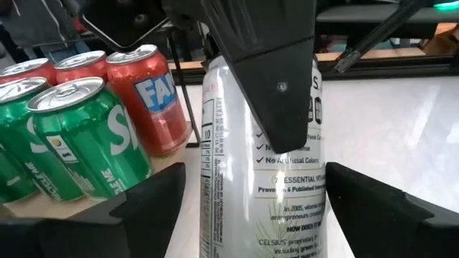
Working leftmost-first in the camera view, which should be grasped before the other, the red can located at (84,64) or the drink can located at (263,185)?
the red can
Lowering the maximum range of a depth filter until one of the red can located at (84,64) or the drink can located at (263,185) is dropped, which goes first?
the red can
From the viewpoint of someone standing in front of the camera but facing away from the lens, on which side, right or left, does the drink can located at (263,185) sit relative to the red can located at (84,64)?
right
If the rule is 'grab the red can located at (84,64) unless it is closer to the camera than the drink can located at (263,185)', should the red can located at (84,64) be grabbed?
yes
If pixel rows were numbered from the bottom of the photo upward, which of the red can located at (84,64) or the drink can located at (263,185) would sit on a higher-numbered row?
the red can
